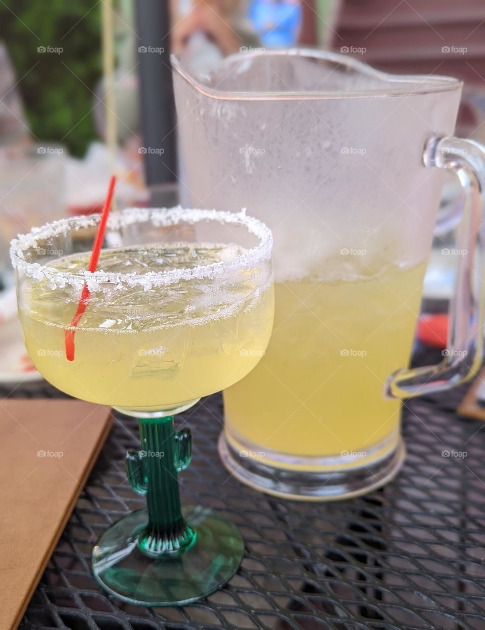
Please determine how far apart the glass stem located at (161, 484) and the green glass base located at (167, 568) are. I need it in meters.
Just about 0.039 meters.
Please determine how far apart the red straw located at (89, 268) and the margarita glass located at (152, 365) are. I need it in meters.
Just about 0.054 meters.
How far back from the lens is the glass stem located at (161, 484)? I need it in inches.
I'd say 17.1 inches.
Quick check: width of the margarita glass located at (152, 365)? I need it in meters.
Probably around 0.098 meters.
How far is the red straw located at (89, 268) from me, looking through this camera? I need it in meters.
0.402 meters.
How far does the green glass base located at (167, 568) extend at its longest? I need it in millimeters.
Best guess, 72 millimeters.
